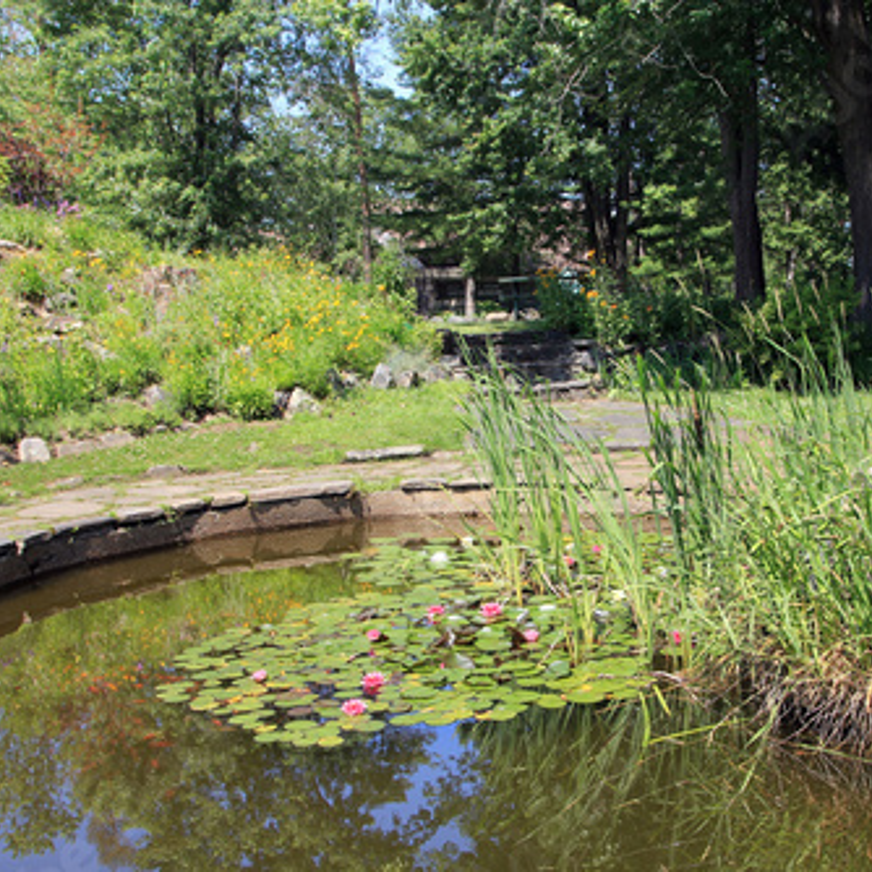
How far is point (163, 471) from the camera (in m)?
6.287
